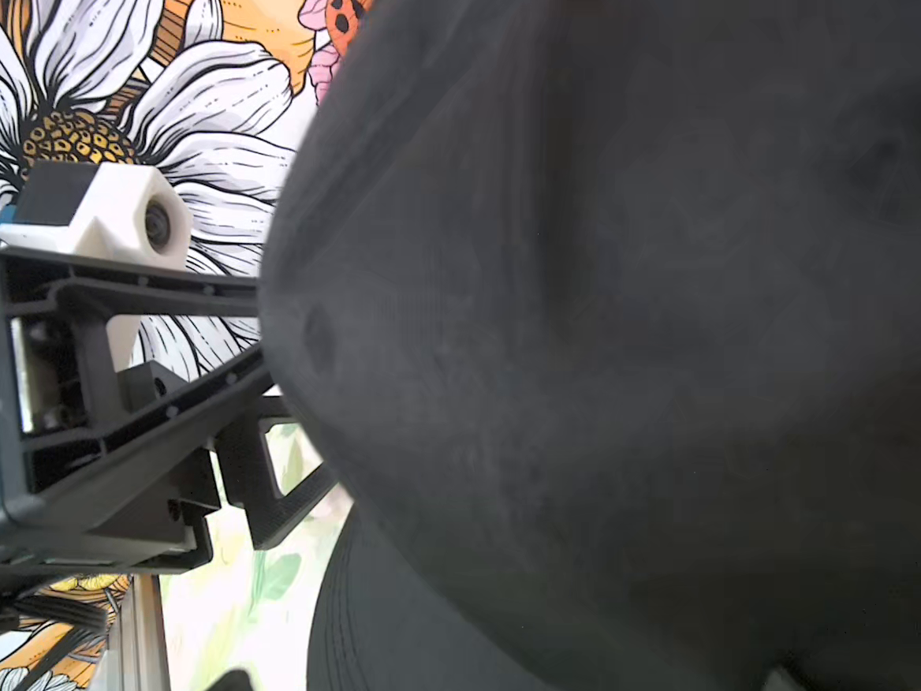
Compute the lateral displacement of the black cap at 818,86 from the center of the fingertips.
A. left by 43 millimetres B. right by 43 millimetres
B. right by 43 millimetres
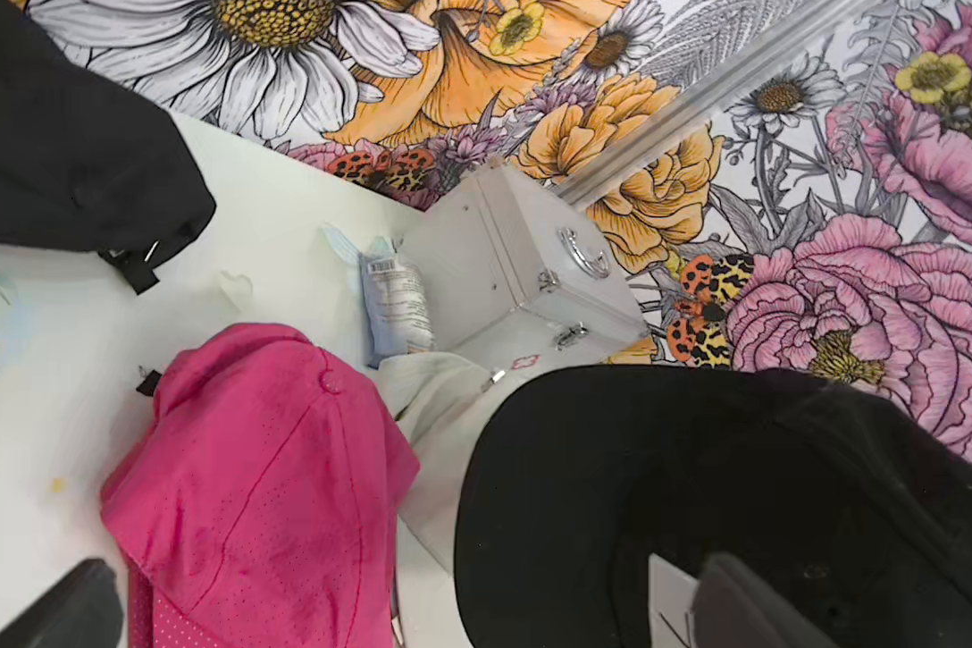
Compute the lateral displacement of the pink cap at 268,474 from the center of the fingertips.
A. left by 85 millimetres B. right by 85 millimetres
A. left by 85 millimetres
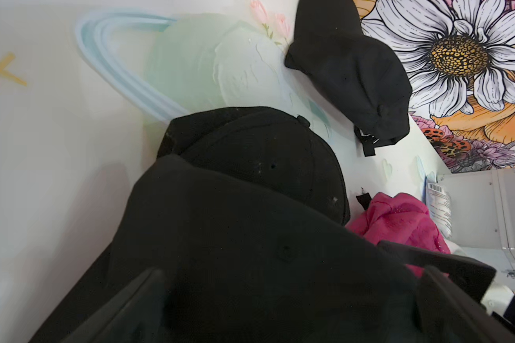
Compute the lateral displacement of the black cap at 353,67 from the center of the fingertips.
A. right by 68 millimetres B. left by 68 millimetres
A. right by 68 millimetres
